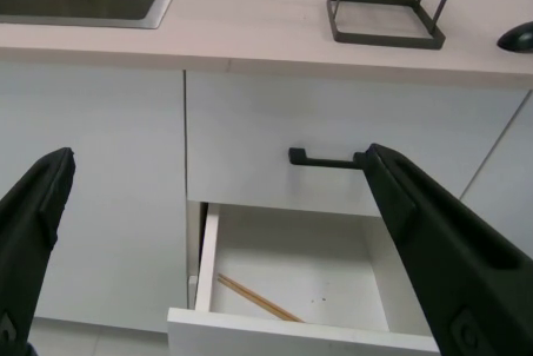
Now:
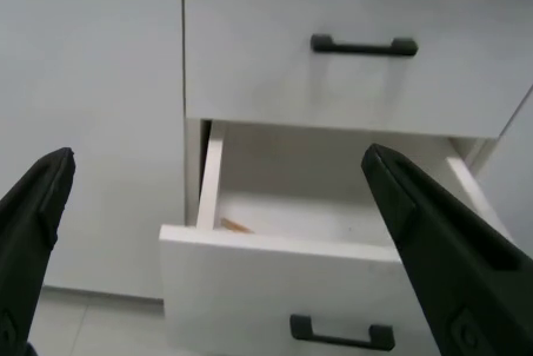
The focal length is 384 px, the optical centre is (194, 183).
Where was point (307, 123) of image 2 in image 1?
[288, 209]
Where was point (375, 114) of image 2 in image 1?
[344, 204]
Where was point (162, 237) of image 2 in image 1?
[170, 319]
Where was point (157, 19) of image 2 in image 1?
[165, 135]
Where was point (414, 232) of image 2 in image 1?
on the gripper
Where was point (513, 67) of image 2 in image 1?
[451, 176]
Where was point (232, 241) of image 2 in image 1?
[224, 324]
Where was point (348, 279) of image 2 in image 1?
[314, 352]
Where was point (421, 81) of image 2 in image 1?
hidden
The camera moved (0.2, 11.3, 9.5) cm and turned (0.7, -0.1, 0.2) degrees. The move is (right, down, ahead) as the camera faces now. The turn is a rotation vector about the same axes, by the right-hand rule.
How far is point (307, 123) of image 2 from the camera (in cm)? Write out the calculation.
In image 1: (288, 209)
Lens distortion: small
Without the rotation = (288, 209) rotated by (-0.7, 0.1, -0.2) degrees = (289, 213)
Disparity in y = 213 - 123 = 90 px
Pixels from centre = 213 - 183 = 30 px
Depth = (focal length * move down - pixels from centre * move ahead) / disparity = (384 * 11.3 - 30 * 9.5) / 90 = (4339.2 - 285) / 90 = 4054.2 / 90 = 45.0 cm
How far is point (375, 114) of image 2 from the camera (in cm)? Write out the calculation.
In image 1: (344, 204)
Lens distortion: small
Without the rotation = (344, 204) rotated by (-0.7, 0.1, -0.2) degrees = (345, 208)
Disparity in y = 208 - 114 = 94 px
Pixels from centre = 208 - 183 = 25 px
Depth = (focal length * move down - pixels from centre * move ahead) / disparity = (384 * 11.3 - 25 * 9.5) / 94 = (4339.2 - 237.5) / 94 = 4101.7 / 94 = 43.6 cm
